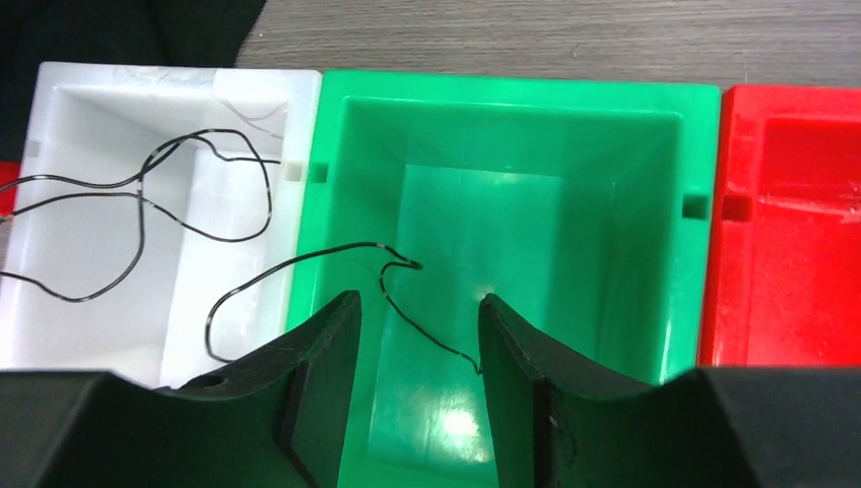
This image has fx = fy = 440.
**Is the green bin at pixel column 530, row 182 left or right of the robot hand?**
Right

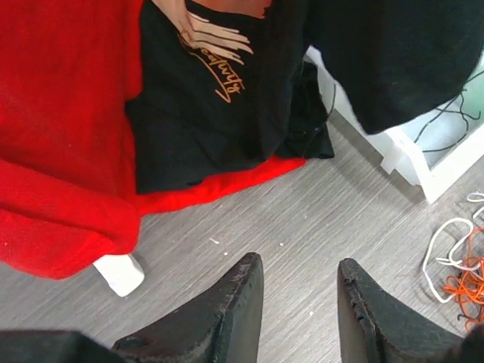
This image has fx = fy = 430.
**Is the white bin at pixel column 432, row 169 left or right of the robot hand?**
Right

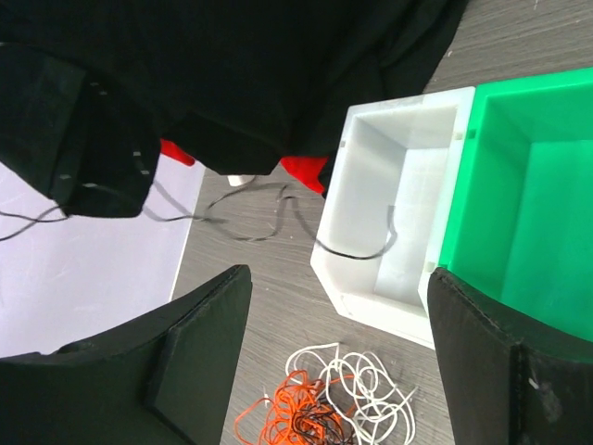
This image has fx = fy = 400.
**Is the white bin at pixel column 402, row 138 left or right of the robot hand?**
Right

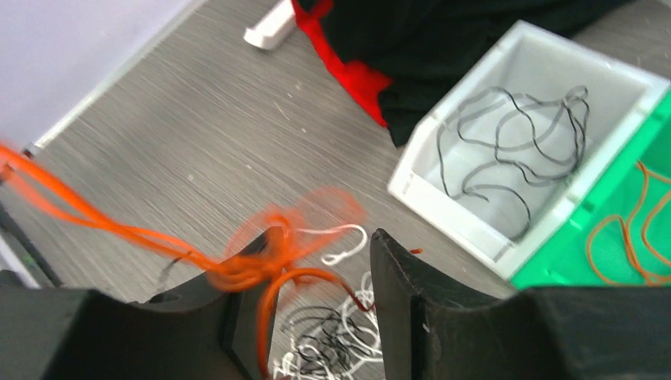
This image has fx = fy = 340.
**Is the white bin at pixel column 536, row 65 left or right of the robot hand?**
Right

